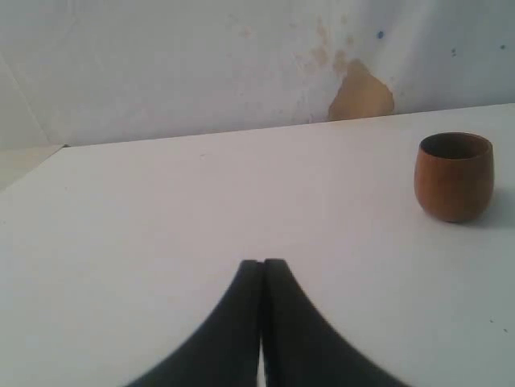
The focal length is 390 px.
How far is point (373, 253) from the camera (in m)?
0.391
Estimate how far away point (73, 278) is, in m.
0.431
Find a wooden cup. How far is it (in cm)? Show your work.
Location: (453, 177)
Endpoints: (454, 132), (454, 222)
Size in the image = 222 - 132 = 90 px
Real size ≈ 9.5 cm
Distance from the camera = focal length × real size / size in the image = 390 × 9.5 / 90 = 41.2 cm
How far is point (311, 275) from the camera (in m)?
0.377
